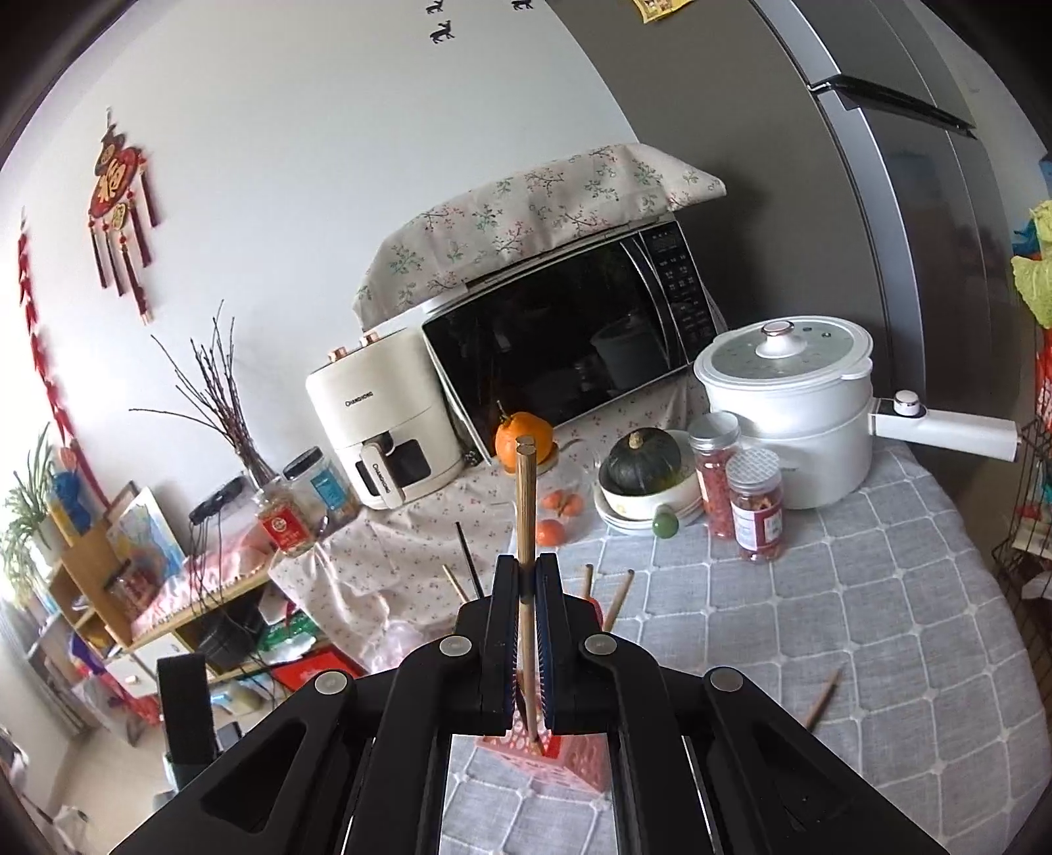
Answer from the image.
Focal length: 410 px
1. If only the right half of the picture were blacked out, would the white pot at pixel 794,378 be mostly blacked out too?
yes
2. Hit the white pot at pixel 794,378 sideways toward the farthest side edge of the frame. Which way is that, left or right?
left
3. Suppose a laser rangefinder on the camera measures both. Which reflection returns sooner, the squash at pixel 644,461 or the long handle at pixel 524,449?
the long handle
